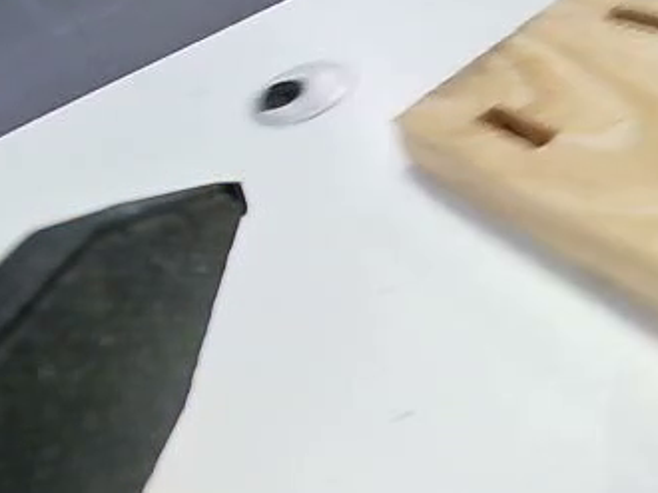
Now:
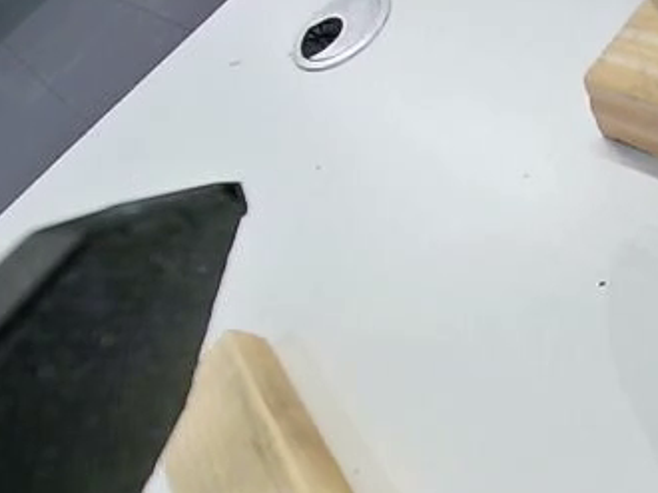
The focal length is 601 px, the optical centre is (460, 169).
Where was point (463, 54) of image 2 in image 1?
[388, 157]
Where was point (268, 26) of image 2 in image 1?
[246, 66]
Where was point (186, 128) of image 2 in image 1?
[134, 139]
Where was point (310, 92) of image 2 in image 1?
[250, 143]
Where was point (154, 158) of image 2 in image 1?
[94, 157]
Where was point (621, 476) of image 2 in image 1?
out of view
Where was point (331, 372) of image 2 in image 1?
hidden
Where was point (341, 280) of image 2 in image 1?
hidden
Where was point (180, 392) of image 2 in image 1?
on the gripper
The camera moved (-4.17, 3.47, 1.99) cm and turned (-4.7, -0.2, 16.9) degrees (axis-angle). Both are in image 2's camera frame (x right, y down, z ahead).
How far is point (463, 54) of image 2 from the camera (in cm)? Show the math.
In image 1: (388, 157)
Lens distortion: small
Without the rotation = (388, 157) rotated by (4.7, 0.2, -16.9) degrees = (382, 129)
Parallax in x = 382 − 463 = -81 px
Pixels from centre = 382 − 460 = -78 px
Depth = (focal length × move right − pixels from centre × move ahead) / parallax = (601 × (-4.17) − (-78) × 1.99) / (-81) = (-2506.17 − (-155.22)) / (-81) = -2350.95 / (-81) = 29.0 cm
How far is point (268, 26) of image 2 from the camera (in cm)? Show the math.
In image 1: (246, 66)
Lens distortion: small
Without the rotation = (246, 66) rotated by (4.7, 0.2, -16.9) degrees = (217, 83)
Parallax in y = 83 − 26 = 57 px
Pixels from centre = 83 − 169 = -86 px
Depth = (focal length × move down − pixels from centre × move ahead) / parallax = (601 × 3.47 − (-86) × 1.99) / 57 = (2085.47 − (-171.14)) / 57 = 2256.61 / 57 = 39.6 cm
